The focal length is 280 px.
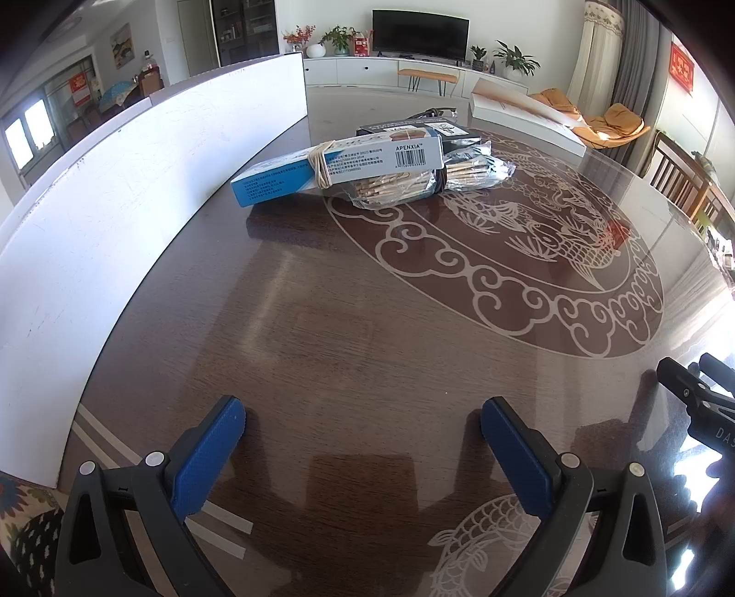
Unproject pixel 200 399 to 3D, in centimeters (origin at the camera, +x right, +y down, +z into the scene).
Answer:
(-7.6, 3.9, 11.7)

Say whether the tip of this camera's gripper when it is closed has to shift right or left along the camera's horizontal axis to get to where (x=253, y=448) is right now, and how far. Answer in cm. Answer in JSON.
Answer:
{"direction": "left", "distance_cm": 4.5}

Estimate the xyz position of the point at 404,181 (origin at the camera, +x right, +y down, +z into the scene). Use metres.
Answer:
(0.029, -0.090, 0.168)

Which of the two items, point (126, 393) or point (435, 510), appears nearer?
point (435, 510)

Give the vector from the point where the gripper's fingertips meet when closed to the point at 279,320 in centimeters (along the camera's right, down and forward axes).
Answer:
(-4.0, -3.4, 0.9)

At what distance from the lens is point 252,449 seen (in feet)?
0.347

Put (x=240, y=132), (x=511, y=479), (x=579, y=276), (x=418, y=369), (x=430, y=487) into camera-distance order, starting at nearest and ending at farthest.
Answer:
(x=511, y=479)
(x=430, y=487)
(x=418, y=369)
(x=579, y=276)
(x=240, y=132)

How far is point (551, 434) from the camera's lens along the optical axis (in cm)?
10.4

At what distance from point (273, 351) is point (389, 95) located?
502 millimetres

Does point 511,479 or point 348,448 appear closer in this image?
point 511,479

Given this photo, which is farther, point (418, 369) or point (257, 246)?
point (257, 246)

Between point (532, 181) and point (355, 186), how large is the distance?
0.199 m

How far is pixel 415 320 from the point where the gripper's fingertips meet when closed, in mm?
45

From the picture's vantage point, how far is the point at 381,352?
130 mm

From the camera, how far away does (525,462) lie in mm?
69

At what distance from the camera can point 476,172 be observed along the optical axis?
18.2 cm

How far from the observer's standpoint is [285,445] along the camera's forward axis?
10.7 centimetres

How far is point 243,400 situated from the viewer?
11.7 centimetres

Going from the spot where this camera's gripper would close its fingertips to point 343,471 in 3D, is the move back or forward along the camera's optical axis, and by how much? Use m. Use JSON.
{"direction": "back", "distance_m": 0.029}

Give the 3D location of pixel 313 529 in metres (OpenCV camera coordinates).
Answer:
(-0.018, 0.083, 0.088)

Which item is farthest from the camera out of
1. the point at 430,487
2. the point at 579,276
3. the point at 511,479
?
the point at 579,276

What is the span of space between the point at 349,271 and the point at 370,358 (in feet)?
0.177

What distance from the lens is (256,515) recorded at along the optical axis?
90 millimetres

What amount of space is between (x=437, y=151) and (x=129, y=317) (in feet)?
0.730

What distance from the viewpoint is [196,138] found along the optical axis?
0.530ft

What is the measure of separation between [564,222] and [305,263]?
22.2cm

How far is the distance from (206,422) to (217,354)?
0.168ft
